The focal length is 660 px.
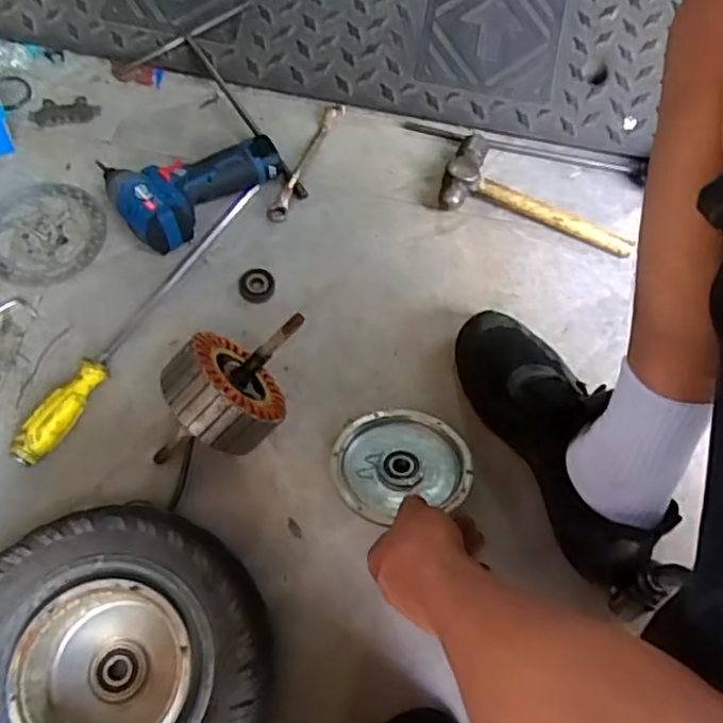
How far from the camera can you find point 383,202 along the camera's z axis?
796 millimetres

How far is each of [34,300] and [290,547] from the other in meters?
0.389

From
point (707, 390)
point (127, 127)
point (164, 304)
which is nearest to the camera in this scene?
point (707, 390)

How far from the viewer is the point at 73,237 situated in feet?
2.447

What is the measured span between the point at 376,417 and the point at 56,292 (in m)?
0.372

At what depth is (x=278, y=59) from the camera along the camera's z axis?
2.806 feet

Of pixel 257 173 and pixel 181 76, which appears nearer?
pixel 257 173

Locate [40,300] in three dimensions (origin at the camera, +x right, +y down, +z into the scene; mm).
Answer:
(-346, -66, 713)

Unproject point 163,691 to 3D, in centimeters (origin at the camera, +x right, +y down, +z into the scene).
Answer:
(-17.1, 28.4, 57.0)

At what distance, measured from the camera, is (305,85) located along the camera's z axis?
849 millimetres

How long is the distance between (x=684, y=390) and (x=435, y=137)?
0.484 metres

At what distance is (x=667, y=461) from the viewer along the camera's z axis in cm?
53.8

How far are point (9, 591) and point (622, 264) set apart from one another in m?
0.704

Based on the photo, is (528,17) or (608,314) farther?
(528,17)

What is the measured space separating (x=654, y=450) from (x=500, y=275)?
0.945ft

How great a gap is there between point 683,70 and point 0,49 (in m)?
0.832

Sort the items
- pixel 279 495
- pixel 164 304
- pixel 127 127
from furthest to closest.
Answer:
pixel 127 127, pixel 164 304, pixel 279 495

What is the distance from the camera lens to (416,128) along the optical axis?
841 millimetres

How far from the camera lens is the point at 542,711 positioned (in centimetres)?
26.4

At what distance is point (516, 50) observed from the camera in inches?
33.63

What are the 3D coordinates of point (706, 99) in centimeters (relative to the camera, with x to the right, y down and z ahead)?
(20.4, -15.5, 39.2)

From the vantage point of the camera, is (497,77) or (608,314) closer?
(608,314)

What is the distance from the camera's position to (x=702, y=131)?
1.313 feet
